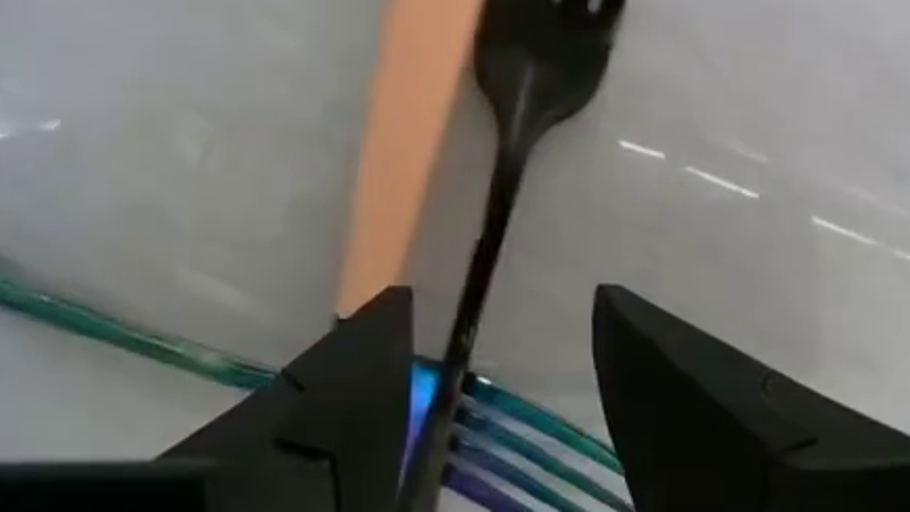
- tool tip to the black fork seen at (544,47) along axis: 1.5 in.
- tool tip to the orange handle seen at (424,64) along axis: 1.4 in.
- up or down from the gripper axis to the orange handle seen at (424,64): Up.
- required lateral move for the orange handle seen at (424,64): Left.
